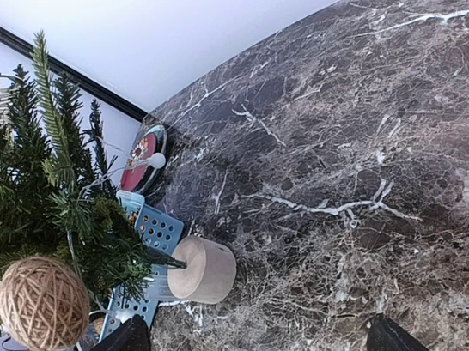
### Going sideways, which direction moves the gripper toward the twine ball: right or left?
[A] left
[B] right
A

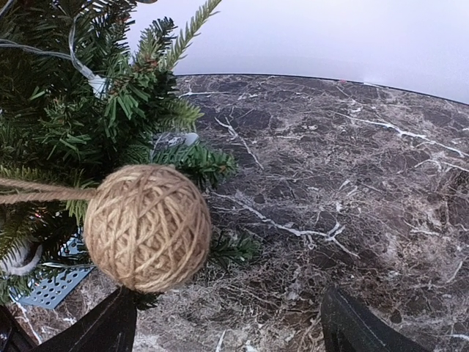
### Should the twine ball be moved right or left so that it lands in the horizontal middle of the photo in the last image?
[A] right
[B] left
A

